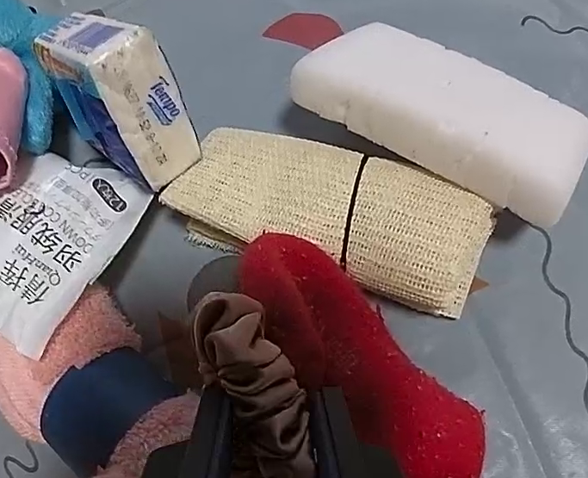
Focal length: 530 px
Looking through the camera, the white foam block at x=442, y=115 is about 15.6 cm away.
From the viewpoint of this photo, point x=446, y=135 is 15.4 cm away.
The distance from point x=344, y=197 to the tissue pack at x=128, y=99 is 7.3 cm.
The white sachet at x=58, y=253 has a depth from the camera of 16.6 cm.
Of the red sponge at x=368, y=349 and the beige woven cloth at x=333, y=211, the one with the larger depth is the beige woven cloth.
